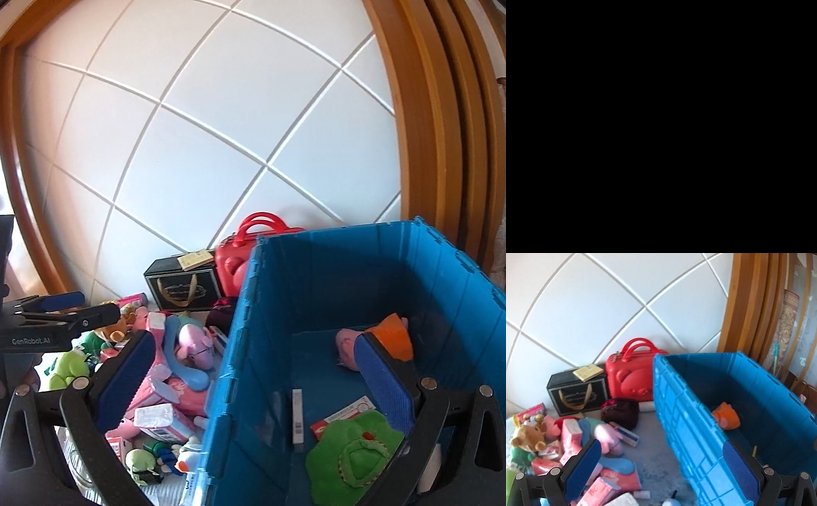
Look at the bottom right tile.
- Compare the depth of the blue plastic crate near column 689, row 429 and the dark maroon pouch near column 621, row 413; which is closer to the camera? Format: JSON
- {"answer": "blue plastic crate"}
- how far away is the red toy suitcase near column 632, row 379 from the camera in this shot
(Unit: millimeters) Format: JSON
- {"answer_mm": 587}
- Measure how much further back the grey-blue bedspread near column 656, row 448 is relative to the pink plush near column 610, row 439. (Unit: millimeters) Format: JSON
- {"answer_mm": 99}
